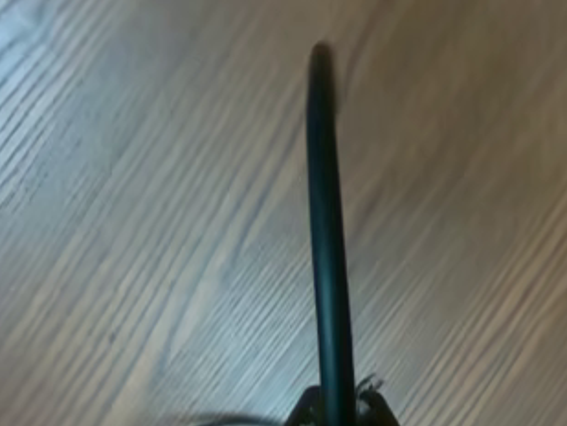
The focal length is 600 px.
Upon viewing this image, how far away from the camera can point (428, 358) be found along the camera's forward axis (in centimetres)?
33.0

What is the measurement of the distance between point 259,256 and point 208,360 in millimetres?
65

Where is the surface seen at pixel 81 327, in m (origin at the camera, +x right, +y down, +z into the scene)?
(-0.109, 0.062, 0.339)

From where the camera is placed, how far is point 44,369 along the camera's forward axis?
1.121 ft

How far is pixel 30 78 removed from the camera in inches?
12.97

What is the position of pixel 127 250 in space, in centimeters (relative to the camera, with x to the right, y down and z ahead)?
(-8.3, 2.0, 33.4)

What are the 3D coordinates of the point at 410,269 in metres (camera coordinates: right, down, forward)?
(0.071, 0.031, 0.326)

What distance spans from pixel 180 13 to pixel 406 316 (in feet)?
0.67

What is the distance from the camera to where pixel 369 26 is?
0.32 meters

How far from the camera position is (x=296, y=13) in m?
0.32

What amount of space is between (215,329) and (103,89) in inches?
5.60

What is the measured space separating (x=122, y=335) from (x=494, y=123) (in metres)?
0.23

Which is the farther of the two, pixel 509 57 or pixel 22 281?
pixel 22 281

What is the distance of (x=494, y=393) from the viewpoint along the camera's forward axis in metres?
0.33

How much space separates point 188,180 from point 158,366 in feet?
0.34

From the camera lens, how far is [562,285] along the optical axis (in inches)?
12.71

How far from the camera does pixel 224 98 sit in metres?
0.32

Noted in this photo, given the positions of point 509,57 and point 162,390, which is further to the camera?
point 162,390

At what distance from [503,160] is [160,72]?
7.55 inches

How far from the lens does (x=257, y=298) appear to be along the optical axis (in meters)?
0.33

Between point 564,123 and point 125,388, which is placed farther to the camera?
point 125,388
